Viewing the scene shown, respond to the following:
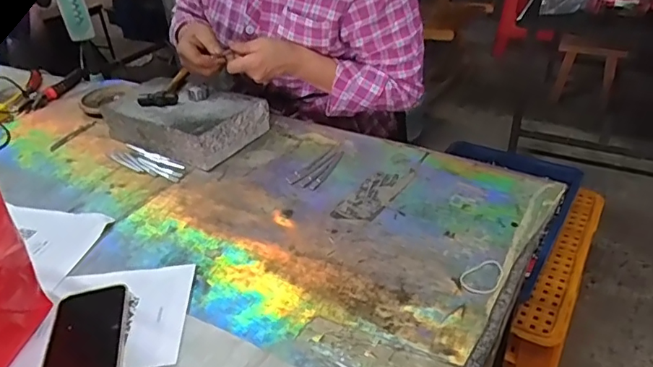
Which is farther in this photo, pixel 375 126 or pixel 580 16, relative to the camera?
pixel 580 16

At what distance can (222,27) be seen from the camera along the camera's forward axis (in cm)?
90.0

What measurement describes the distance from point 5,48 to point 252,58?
4.866 feet

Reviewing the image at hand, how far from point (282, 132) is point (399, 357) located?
46.5cm

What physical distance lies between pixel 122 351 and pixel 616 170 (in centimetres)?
151.6

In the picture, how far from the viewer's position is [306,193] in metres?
0.707

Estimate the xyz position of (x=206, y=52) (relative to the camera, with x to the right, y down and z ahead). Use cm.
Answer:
(-18.6, -20.3, 79.0)

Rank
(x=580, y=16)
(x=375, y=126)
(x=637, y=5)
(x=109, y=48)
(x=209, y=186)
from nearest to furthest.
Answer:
(x=209, y=186) → (x=375, y=126) → (x=637, y=5) → (x=580, y=16) → (x=109, y=48)

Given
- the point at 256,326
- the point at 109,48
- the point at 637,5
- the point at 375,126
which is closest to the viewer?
the point at 256,326

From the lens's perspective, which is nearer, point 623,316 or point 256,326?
point 256,326

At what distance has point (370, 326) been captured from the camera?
51.1 cm

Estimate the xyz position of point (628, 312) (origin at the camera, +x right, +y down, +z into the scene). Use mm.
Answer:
(663, 283, 1122)

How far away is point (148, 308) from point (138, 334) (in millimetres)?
35

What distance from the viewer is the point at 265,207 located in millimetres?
676

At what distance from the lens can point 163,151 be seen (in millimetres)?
791

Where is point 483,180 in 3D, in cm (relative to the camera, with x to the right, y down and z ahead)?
(21.4, -0.4, 69.7)

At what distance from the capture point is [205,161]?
0.755 metres

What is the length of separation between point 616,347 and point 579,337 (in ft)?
0.231

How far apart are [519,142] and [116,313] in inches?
55.13

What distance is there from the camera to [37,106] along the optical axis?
3.201ft

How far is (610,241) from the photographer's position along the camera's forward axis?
1.307m

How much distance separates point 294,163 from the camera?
2.525 ft

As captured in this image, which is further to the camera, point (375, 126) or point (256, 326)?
point (375, 126)
